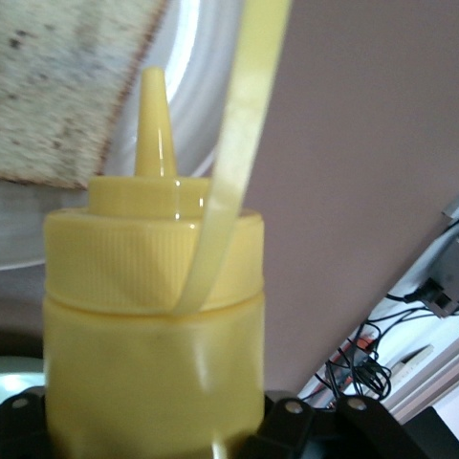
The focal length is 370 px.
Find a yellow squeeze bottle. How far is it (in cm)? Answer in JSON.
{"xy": [148, 382], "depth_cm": 8.1}
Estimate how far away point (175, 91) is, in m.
0.16
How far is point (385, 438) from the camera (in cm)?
8.9
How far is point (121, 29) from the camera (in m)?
0.13
